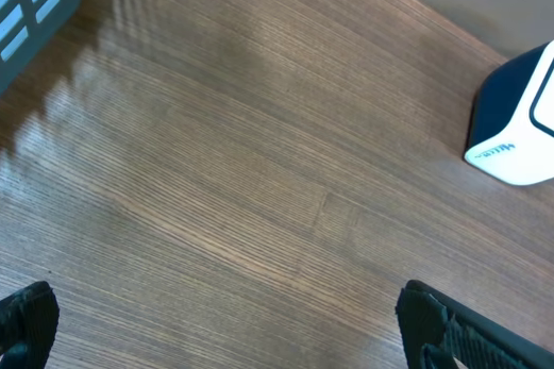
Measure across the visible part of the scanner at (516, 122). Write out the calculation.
Actual size ~ 13.3 cm
Endpoints: (516, 59), (516, 184)
Apparent size = 184 - 59 = 125 px
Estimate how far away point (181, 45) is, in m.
0.319
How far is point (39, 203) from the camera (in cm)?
25.7
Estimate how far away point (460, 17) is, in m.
0.418
